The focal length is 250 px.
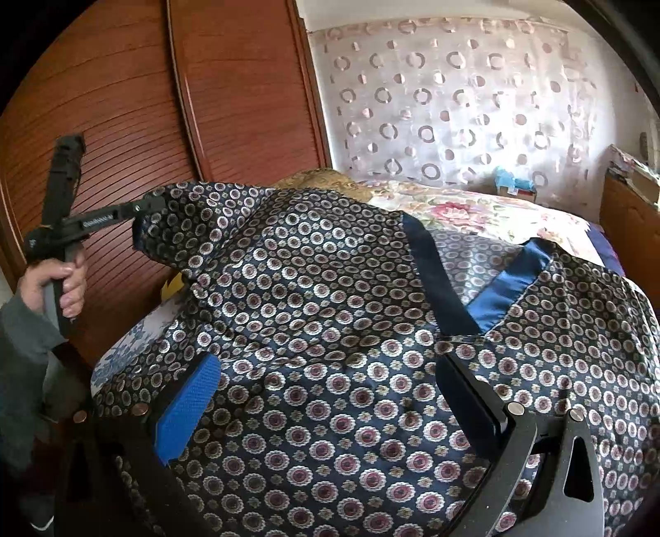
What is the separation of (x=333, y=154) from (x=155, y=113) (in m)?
1.887

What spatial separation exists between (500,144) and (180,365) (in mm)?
2115

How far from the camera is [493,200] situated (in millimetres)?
1064

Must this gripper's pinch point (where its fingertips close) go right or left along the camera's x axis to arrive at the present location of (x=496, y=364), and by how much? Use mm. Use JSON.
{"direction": "right", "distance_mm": 110}

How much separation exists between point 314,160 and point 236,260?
1.116 metres

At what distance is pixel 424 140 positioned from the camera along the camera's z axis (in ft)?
5.535

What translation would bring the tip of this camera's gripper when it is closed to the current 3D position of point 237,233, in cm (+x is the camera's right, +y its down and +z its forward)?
(-12.5, -10.2, 19.6)

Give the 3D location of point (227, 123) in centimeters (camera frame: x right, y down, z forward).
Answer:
(-38.4, -59.4, 76.8)

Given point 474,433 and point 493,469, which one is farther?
point 474,433

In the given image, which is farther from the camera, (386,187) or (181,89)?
(386,187)

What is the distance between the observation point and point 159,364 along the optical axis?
22.3 cm

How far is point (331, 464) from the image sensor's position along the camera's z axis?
0.113m

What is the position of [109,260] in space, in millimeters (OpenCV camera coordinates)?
(-653, -66, 549)

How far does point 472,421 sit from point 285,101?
128.4cm

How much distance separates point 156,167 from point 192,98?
0.273m

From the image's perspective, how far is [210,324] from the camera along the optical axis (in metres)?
0.270

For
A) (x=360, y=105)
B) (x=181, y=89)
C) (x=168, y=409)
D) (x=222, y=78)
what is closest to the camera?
(x=168, y=409)

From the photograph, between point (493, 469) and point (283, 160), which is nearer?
point (493, 469)

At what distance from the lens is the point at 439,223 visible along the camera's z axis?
932 millimetres

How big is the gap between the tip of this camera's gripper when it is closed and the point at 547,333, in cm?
16.8

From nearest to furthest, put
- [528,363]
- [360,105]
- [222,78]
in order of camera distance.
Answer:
[528,363] → [222,78] → [360,105]

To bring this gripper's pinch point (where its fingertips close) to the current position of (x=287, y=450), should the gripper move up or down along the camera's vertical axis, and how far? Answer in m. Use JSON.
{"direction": "down", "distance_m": 0.060}

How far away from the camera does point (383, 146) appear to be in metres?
1.909

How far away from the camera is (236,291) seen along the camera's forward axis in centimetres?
27.6

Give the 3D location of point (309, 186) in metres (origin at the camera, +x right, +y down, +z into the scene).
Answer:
(-0.036, -0.174, 0.441)

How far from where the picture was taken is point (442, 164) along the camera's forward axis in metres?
1.728

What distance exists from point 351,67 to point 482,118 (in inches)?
44.22
